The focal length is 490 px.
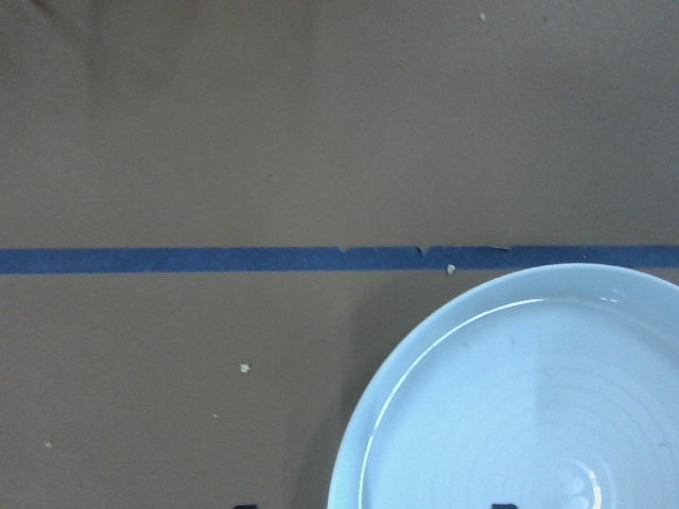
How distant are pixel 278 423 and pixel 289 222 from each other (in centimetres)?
7.8

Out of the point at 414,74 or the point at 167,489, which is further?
the point at 414,74

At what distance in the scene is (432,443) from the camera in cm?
19.0

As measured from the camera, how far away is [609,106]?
8.29 inches

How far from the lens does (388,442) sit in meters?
0.188

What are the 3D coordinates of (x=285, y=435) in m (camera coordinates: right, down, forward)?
(-0.021, 0.068, 0.189)

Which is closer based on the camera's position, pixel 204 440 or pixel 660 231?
pixel 204 440

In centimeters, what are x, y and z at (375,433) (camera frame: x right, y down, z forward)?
(1.3, 6.6, 18.7)

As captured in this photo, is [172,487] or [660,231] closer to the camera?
[172,487]

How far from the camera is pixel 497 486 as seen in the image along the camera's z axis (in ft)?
0.631

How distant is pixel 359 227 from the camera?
0.649ft

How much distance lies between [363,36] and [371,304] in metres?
0.111

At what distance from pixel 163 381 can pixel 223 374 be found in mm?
22

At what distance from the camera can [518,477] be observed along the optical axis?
19.3cm

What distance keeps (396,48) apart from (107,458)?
19.7cm

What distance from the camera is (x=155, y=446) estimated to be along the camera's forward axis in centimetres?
18.5

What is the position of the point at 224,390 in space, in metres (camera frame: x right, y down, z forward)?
(-0.044, 0.051, 0.189)

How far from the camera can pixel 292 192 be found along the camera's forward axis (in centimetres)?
19.7

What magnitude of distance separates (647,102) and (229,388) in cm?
21.2

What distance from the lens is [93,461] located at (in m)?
0.183

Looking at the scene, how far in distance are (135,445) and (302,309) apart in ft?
0.264
